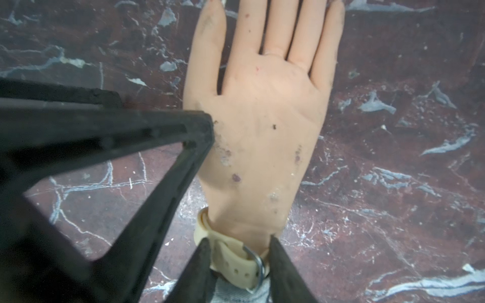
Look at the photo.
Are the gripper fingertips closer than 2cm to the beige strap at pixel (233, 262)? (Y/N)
Y.
